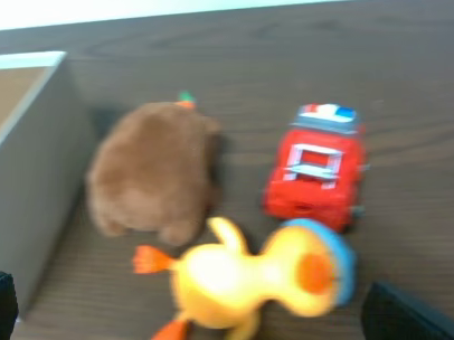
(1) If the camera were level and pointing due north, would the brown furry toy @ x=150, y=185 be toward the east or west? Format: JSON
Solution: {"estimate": "west"}
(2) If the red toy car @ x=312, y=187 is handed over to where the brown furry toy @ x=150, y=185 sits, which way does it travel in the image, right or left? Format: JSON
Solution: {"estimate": "left"}
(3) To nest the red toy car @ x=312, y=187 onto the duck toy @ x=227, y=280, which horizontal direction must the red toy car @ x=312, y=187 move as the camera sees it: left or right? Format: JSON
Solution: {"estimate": "left"}
